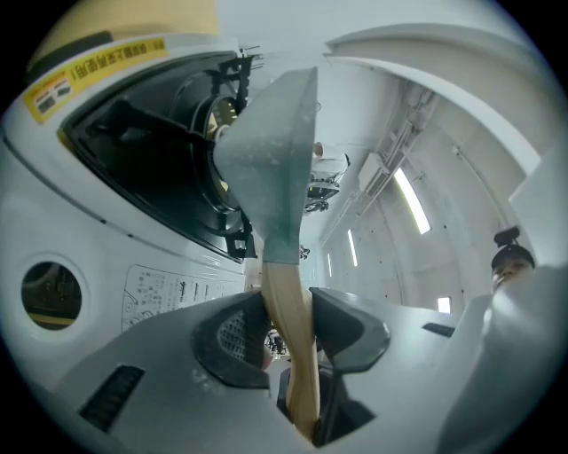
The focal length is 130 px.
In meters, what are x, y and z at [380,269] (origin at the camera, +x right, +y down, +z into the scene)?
(2.845, 1.326, 3.452)

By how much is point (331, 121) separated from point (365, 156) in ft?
4.46

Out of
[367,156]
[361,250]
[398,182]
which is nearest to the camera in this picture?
[398,182]

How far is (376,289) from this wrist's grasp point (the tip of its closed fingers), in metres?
4.81

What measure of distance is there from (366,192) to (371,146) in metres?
1.19

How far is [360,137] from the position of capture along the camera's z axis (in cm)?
253.6

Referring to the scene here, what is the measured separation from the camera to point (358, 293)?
4.50 meters

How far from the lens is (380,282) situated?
336.4 cm

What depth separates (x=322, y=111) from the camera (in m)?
2.13

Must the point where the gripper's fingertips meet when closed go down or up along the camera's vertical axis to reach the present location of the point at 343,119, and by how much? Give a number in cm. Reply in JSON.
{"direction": "up", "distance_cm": 226.7}

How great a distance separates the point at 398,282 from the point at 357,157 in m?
3.25

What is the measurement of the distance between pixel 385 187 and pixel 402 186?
1.39m

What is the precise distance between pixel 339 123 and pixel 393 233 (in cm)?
286.7

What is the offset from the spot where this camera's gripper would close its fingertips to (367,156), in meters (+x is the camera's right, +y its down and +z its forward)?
(2.128, -1.856, 2.842)

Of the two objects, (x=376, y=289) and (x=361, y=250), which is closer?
(x=376, y=289)

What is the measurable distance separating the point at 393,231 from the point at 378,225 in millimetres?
789

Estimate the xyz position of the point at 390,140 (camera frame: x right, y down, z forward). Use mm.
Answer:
(2445, -2000, 2358)

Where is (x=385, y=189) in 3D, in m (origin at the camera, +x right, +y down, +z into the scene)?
(2.667, -0.969, 3.043)

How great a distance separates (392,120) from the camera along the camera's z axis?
6.397 feet

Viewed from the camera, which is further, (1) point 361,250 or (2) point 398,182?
(1) point 361,250

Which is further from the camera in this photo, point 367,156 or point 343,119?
point 367,156

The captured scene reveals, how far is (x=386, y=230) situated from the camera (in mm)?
3065

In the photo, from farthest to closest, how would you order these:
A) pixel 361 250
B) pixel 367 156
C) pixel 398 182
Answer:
pixel 361 250
pixel 367 156
pixel 398 182

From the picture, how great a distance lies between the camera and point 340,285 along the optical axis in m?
5.80

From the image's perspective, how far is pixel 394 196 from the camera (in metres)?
2.72

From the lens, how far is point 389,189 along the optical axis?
2.90 metres
